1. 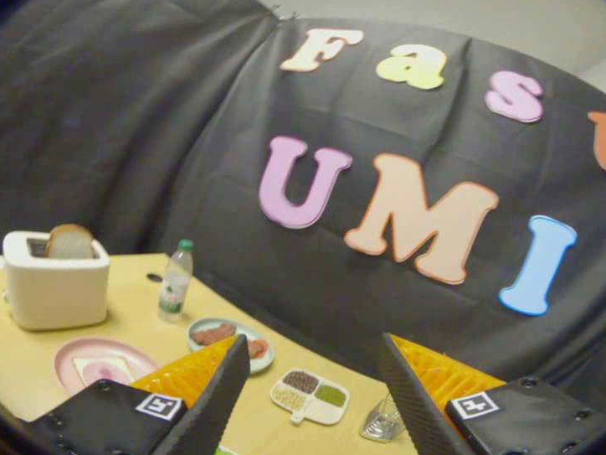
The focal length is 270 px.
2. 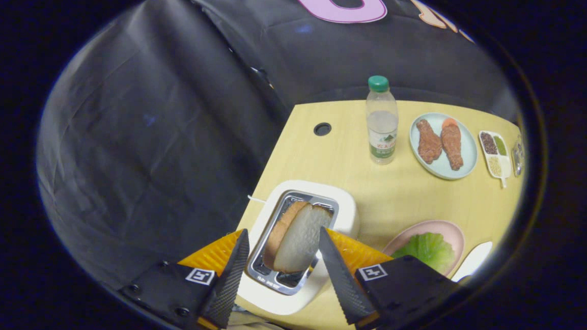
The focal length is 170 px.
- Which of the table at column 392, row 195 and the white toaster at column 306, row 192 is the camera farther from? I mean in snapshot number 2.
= table
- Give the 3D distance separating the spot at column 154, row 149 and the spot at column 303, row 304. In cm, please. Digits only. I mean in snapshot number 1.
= 80.2
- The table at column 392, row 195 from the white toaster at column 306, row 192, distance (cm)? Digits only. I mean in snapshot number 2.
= 21.4
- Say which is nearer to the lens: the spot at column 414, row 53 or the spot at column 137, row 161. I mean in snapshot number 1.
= spot at column 414, row 53
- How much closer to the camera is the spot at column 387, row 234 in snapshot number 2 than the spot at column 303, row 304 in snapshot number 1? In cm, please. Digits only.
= 54.0
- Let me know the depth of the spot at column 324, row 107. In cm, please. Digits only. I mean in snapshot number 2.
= 54.6
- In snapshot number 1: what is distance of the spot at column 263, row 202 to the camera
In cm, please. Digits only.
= 86.3
